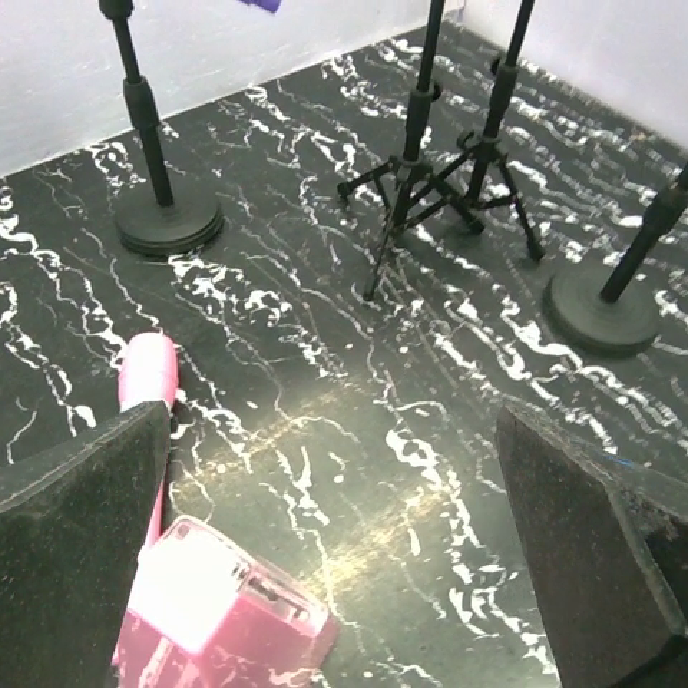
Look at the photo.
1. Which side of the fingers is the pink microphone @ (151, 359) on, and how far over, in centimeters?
Left: 14.6 cm
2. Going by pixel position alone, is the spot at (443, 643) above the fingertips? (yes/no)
No
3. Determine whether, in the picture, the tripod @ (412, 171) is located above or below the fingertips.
Above
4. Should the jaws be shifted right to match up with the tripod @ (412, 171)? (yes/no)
Yes
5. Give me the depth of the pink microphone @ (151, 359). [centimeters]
Roughly 44.0 cm
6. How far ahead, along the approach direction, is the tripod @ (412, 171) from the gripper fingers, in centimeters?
Roughly 36.3 cm
